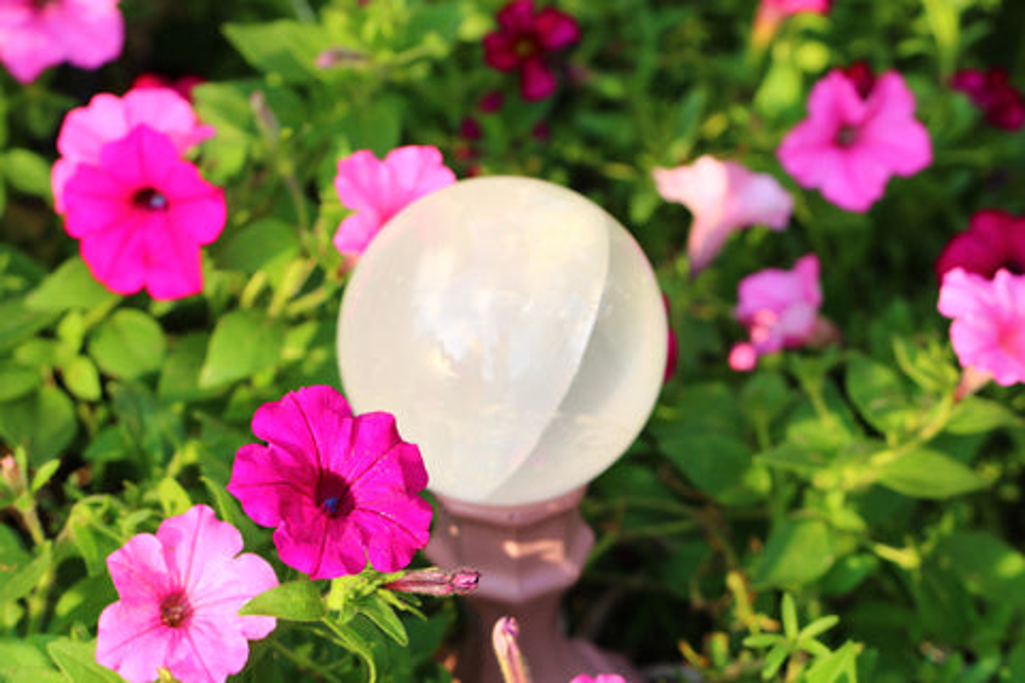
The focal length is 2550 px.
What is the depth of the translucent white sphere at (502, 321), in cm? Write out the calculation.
Edges: (336, 338), (667, 338)
Real span: about 10.7 cm
Apparent span = 667 - 336 = 331 px
Depth = focal length * real span / apparent span = 2550 * 10.7 / 331 = 82.4 cm
